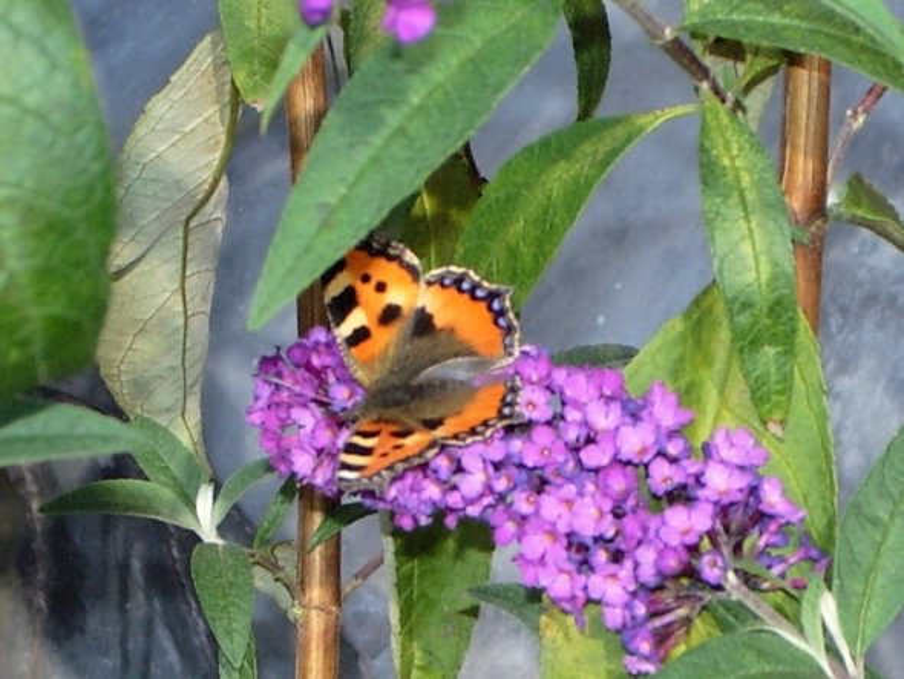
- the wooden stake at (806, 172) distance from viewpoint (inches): 15.5
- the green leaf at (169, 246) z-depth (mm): 485
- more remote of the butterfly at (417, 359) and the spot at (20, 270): butterfly at (417, 359)
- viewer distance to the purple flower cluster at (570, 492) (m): 0.373
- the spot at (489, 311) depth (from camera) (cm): 38.8
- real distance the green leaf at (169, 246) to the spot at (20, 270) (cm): 22.9
